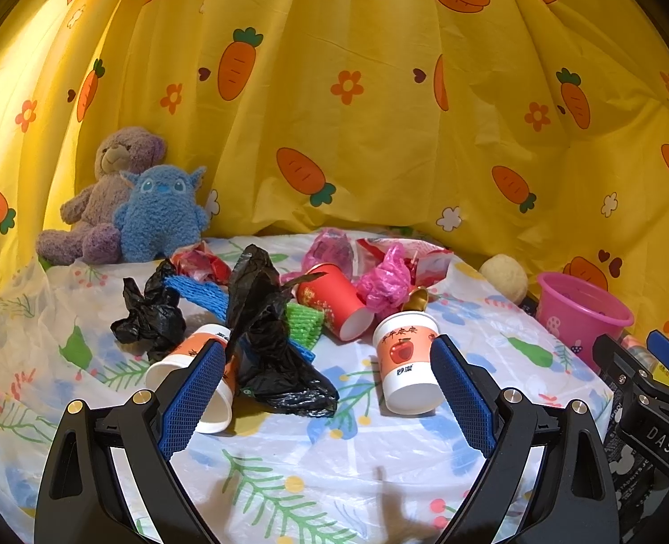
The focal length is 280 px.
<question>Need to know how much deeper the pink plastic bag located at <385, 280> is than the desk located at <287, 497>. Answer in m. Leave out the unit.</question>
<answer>0.140</answer>
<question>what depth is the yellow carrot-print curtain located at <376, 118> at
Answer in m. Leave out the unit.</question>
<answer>0.480</answer>
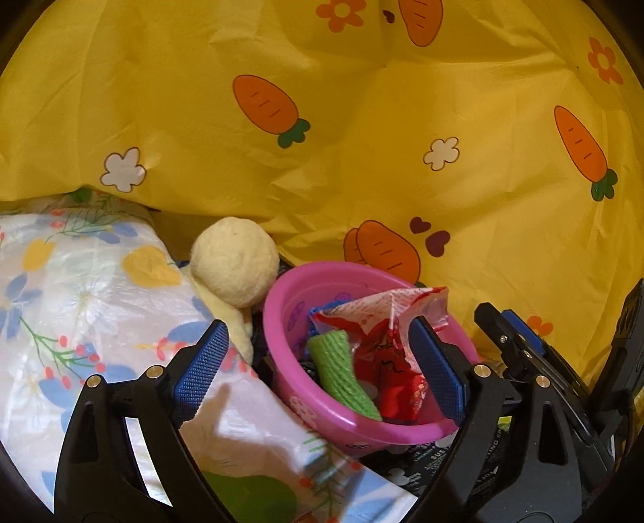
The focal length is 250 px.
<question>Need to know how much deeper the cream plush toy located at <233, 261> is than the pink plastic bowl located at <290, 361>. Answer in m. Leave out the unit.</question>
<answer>0.160</answer>
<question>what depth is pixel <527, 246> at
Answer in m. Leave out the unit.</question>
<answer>0.281</answer>
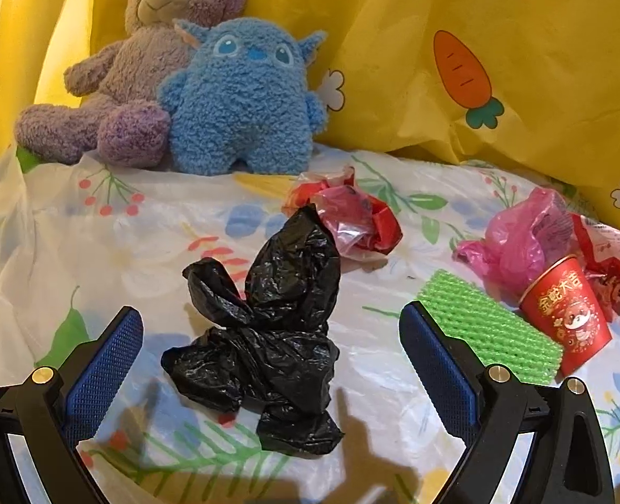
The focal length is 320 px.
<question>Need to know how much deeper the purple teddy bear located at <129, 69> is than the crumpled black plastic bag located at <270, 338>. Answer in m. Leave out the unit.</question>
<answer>0.194</answer>
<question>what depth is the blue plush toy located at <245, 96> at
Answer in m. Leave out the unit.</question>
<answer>0.295</answer>
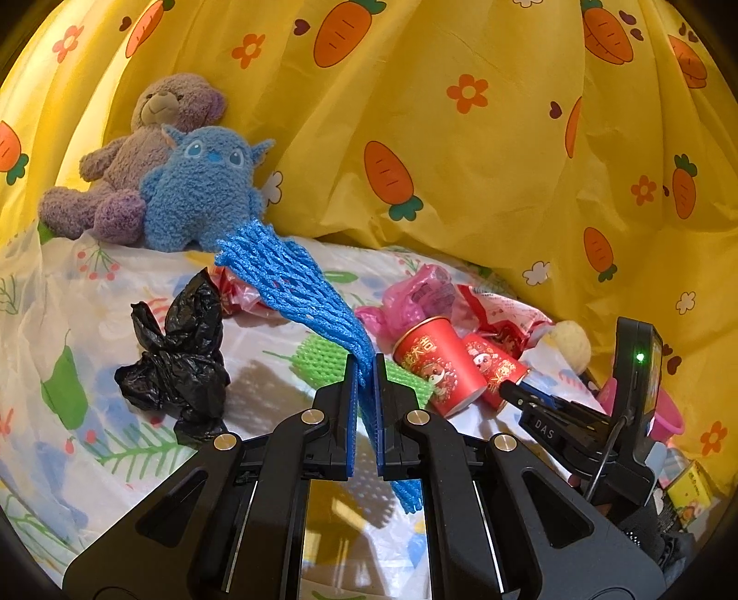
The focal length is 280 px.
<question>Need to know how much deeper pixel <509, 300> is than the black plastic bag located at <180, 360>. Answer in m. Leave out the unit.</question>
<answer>0.147</answer>
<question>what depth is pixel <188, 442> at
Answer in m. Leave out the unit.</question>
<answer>0.140</answer>
